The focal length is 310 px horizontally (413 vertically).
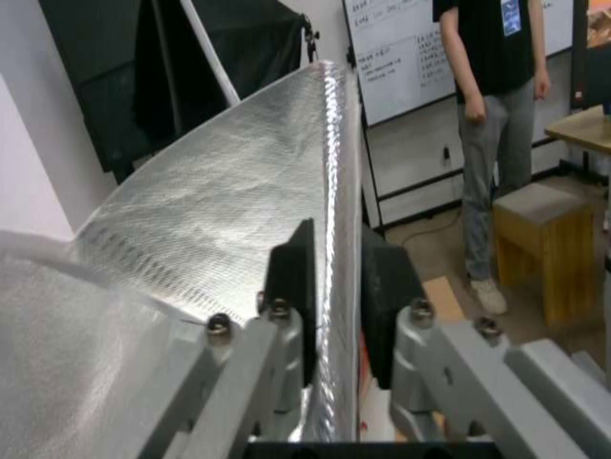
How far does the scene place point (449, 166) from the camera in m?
2.595

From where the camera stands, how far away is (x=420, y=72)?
7.142 feet

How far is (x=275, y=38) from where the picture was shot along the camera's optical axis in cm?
120.5

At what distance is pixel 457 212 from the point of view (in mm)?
2641

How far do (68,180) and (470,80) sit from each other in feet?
5.088

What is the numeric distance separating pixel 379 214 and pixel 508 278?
1061 mm

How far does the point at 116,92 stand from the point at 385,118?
1.898 m

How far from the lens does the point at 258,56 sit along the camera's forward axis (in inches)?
46.40

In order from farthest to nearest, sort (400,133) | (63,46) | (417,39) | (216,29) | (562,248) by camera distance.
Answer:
1. (400,133)
2. (417,39)
3. (562,248)
4. (216,29)
5. (63,46)

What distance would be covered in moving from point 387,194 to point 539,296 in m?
1.148

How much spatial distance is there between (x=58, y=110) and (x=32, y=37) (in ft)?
0.465

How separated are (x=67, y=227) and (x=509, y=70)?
1.747m

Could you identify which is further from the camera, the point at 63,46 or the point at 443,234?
the point at 443,234

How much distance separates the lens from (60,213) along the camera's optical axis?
0.762 m

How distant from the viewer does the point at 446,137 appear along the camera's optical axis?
8.311 ft

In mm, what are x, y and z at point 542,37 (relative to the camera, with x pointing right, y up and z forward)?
(1109, 688, 1431)

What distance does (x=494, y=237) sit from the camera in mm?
1656

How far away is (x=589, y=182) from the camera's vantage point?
215.8 centimetres

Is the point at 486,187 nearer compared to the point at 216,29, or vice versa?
the point at 216,29

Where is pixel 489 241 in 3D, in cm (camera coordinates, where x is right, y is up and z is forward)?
(99.2, -4.1, 166.5)

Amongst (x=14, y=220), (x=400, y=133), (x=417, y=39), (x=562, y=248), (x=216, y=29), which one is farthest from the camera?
(x=400, y=133)

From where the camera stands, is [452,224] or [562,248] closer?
[562,248]

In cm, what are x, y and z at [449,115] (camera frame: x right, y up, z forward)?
(114.9, 70.8, 247.4)
